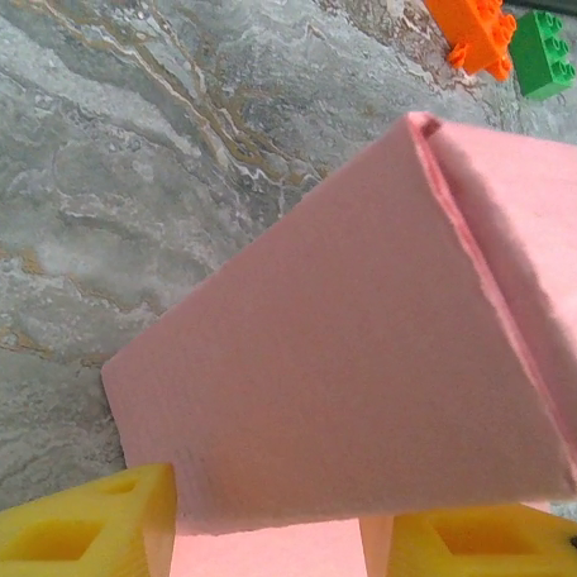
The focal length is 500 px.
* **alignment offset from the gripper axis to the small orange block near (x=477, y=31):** 112 mm to the right, 90 mm up
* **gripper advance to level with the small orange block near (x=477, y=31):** 230 mm
